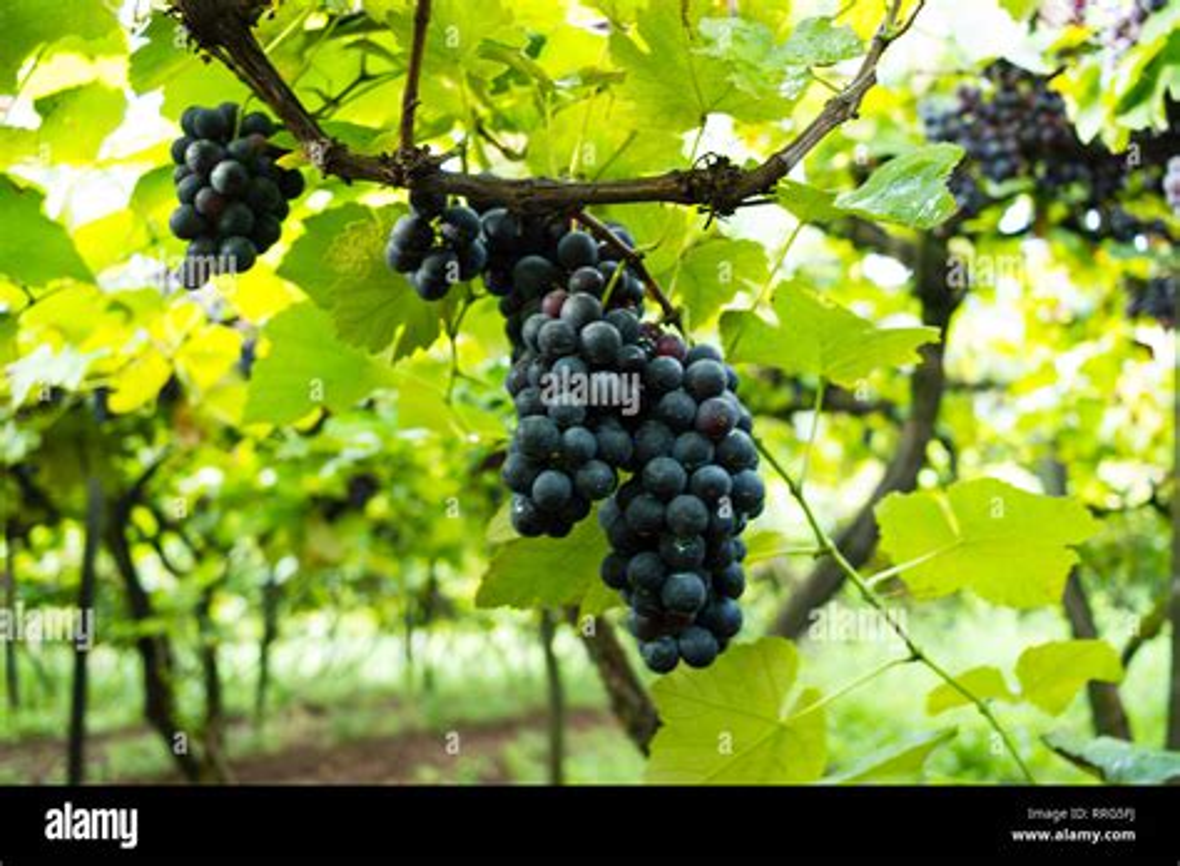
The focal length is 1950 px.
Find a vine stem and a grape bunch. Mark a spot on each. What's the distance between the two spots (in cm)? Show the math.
Vine stem: at (892, 620), depth ~ 93.6 cm
Grape bunch: at (685, 508), depth ~ 82.4 cm
Difference across the image ~ 11.9 cm
Depth difference = 93.6 - 82.4 = 11.2 cm
Distance = sqrt(difference across the image**2 + depth difference**2) = sqrt(11.9**2 + 11.2**2) = 16.3 cm
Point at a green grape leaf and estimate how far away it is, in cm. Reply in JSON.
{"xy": [820, 339], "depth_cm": 98.6}
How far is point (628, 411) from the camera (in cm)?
84.5
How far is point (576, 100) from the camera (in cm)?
94.0
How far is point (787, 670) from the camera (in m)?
1.009
